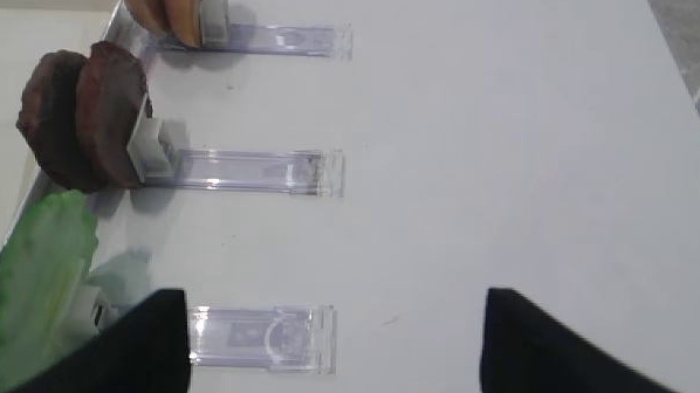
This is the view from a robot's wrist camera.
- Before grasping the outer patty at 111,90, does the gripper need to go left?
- yes
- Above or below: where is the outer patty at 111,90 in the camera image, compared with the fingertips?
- In the camera image, the outer patty at 111,90 is above the fingertips.
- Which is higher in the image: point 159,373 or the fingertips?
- The fingertips are higher in the image.
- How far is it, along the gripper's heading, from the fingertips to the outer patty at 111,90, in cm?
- To be level with the outer patty at 111,90, the gripper must still advance 24.3 centimetres.
